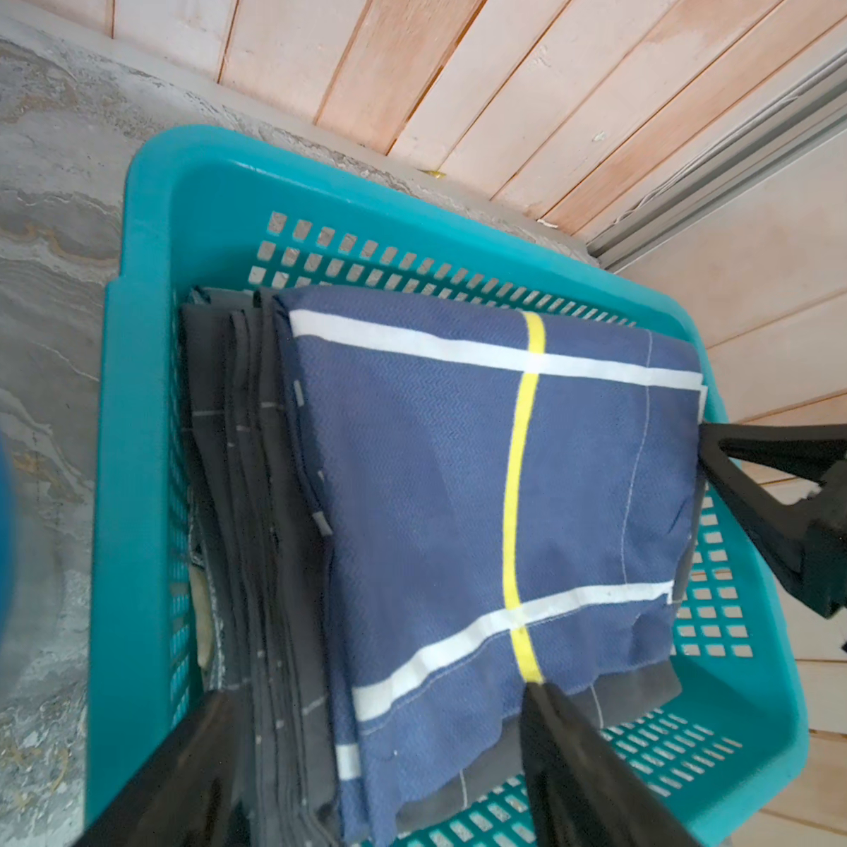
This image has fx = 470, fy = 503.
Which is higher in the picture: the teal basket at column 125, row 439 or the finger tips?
The teal basket at column 125, row 439
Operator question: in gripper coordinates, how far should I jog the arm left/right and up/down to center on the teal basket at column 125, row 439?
Left: 6.7 centimeters, then up: 3.0 centimeters
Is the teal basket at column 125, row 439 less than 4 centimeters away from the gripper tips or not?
No
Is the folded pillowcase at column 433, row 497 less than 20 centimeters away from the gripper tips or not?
Yes
